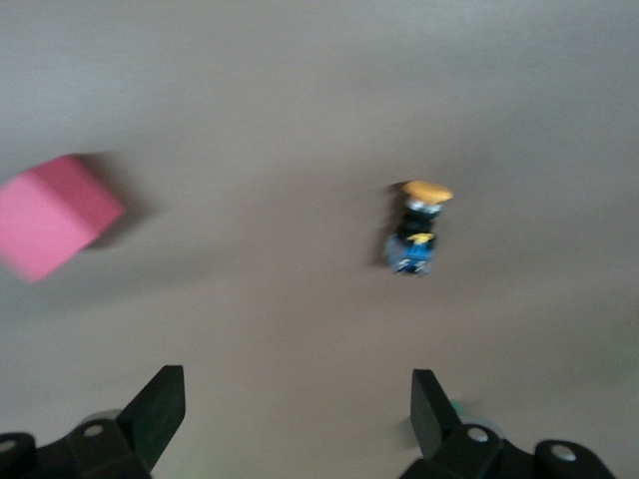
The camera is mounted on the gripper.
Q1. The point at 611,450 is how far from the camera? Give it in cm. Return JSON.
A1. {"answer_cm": 55}

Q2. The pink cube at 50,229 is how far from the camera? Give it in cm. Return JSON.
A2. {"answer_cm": 26}

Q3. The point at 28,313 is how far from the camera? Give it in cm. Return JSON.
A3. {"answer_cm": 35}

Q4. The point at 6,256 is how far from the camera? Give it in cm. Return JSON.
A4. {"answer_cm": 27}

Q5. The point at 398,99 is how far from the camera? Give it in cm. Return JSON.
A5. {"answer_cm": 32}

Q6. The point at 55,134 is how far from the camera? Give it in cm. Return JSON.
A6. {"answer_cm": 29}

